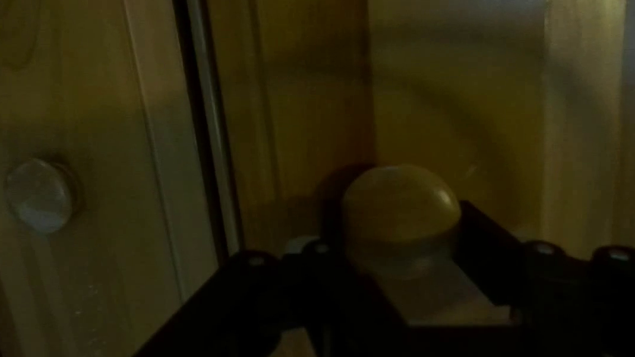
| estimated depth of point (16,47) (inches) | 9.5 |
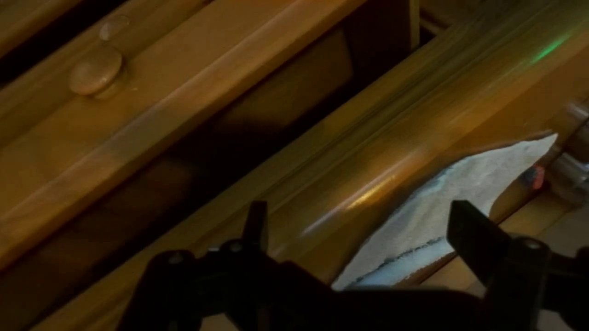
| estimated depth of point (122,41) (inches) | 11.0 |
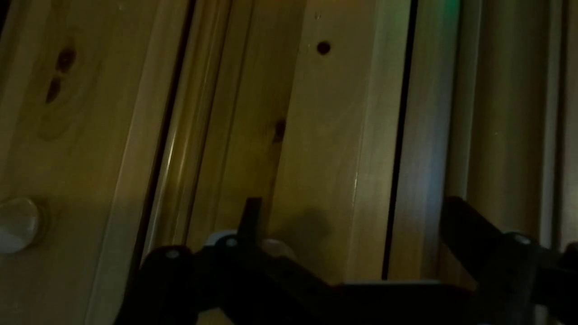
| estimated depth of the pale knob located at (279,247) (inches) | 9.1 |
